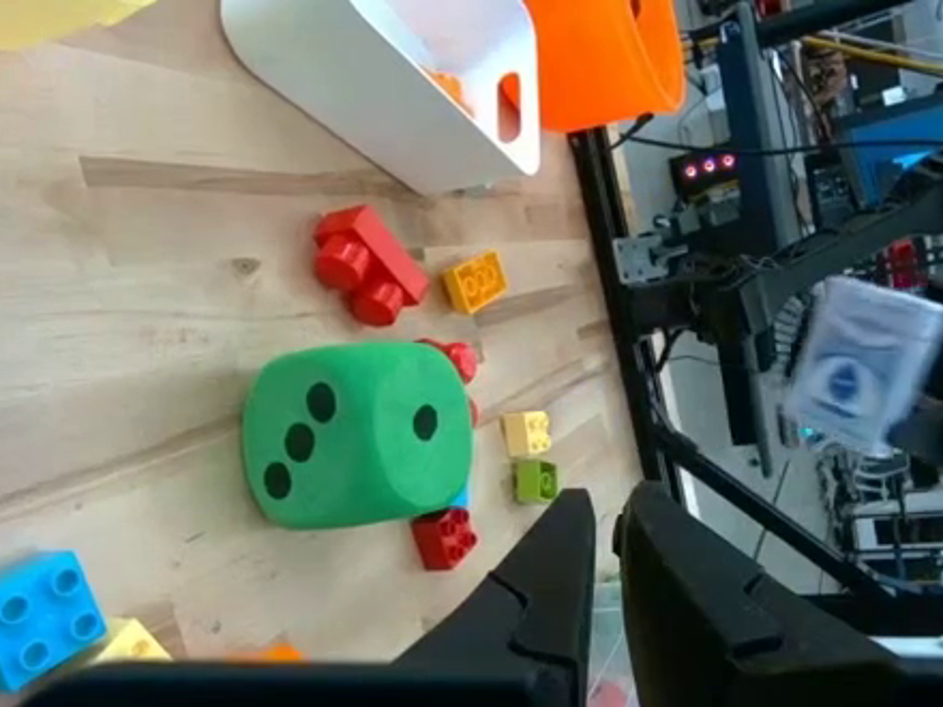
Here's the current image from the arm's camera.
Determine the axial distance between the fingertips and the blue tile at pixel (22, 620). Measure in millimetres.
79 millimetres
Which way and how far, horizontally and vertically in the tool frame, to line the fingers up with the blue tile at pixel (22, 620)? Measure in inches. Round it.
Left by 7 inches, then down by 3 inches
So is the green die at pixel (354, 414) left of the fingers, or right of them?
Left
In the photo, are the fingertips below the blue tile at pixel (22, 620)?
No
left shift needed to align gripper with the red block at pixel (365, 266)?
Yes
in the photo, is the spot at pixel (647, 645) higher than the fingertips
No
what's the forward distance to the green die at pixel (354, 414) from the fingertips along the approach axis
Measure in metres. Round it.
0.17 metres
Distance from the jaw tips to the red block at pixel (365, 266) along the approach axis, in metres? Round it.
0.28 metres
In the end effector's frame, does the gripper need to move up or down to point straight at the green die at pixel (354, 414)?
Down
